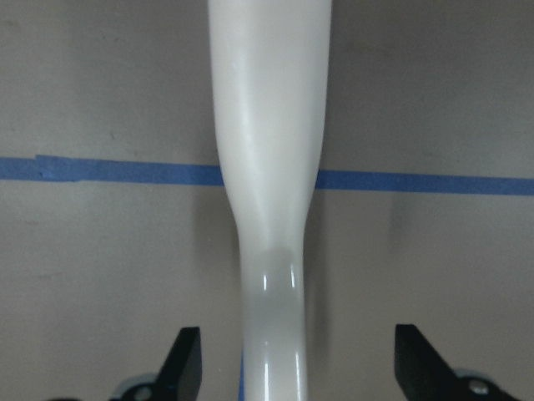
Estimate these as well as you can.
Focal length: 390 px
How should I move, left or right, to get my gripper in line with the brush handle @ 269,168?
Left.
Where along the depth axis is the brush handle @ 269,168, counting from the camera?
12.4 cm.
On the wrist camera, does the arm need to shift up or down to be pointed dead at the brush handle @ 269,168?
Up.
